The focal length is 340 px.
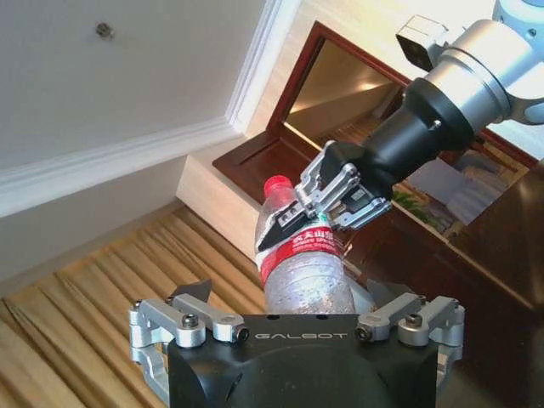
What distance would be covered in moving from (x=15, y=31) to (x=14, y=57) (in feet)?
0.27

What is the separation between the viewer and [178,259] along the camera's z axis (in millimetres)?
2304

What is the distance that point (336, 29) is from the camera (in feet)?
5.68

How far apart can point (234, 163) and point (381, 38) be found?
3.282 ft

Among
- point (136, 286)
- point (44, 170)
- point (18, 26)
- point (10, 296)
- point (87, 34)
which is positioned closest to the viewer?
point (18, 26)

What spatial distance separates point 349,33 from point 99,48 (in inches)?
46.55

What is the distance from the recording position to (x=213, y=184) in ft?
6.34

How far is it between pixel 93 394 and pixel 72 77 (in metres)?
1.40

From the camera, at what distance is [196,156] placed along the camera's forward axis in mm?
1946

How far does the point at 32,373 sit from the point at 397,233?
1.90 metres

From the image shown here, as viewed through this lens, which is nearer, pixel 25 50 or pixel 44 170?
pixel 25 50

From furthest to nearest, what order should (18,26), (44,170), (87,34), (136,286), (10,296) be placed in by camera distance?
(136,286)
(10,296)
(44,170)
(87,34)
(18,26)

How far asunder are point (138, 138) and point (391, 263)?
1491 mm

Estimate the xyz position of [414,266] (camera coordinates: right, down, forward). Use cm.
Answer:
(75.3, 31.1, 177.6)

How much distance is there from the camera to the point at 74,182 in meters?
1.46

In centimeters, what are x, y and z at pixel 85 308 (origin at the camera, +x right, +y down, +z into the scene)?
(-104.2, 55.5, 184.1)

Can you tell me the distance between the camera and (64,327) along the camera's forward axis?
5.649 ft

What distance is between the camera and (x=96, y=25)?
1164 millimetres

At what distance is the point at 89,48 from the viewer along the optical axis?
120.4 cm

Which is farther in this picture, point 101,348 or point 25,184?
point 101,348

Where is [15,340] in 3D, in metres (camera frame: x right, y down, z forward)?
(-1.216, 0.625, 1.565)

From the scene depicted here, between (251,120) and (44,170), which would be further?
(251,120)

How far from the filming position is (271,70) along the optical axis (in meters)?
2.04
